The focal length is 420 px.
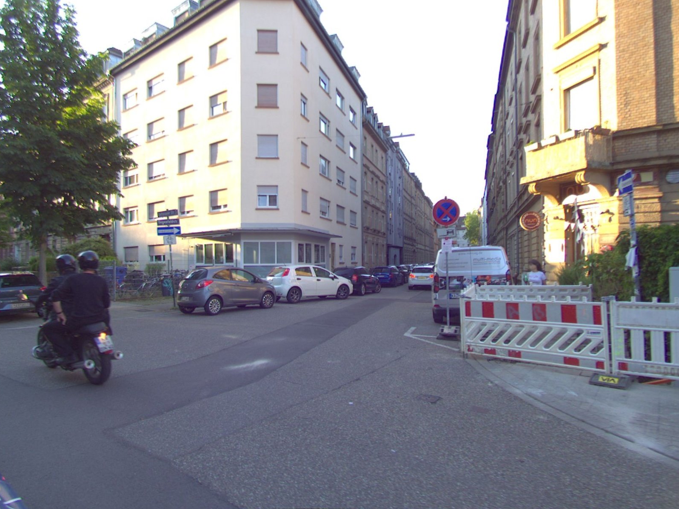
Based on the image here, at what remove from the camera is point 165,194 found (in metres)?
27.9

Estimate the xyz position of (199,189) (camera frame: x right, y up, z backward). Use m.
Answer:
(-8.55, 3.89, -25.45)

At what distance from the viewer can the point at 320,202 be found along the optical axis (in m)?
28.2

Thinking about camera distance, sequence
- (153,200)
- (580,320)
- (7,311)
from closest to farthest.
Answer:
(580,320)
(7,311)
(153,200)

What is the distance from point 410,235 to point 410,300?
53.7 meters

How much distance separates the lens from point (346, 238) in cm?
3361

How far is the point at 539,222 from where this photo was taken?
51.0 feet

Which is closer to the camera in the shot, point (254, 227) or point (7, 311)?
point (7, 311)

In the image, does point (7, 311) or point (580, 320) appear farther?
point (7, 311)

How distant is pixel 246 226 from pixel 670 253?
1941 centimetres

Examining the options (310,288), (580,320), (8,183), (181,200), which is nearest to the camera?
(580,320)

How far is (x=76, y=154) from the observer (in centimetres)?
1315

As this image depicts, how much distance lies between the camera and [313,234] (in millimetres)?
24686

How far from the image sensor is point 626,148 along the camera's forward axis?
1261cm

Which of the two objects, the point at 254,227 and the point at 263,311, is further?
the point at 254,227

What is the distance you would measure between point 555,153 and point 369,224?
28.1 metres

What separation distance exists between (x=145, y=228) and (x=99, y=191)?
54.7 feet

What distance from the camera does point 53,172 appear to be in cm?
1318

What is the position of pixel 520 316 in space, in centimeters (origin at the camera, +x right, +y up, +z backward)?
(273, -91, -662)

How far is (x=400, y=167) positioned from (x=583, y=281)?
53788mm

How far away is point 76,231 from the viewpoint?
15912mm

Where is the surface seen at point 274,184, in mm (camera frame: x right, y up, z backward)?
(-3626, 3759, -23379)

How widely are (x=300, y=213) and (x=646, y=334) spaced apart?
2021cm
